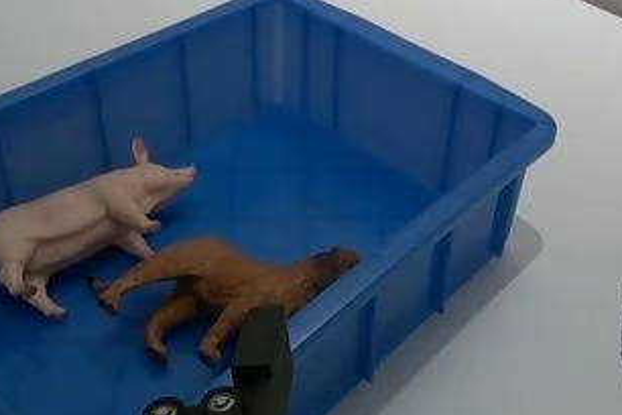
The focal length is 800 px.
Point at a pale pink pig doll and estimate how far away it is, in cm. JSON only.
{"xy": [37, 236], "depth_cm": 31.8}
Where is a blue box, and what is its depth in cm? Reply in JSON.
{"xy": [326, 133], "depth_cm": 43.7}
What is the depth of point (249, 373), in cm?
15.5
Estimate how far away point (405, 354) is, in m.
0.329
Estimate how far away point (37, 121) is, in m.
0.333
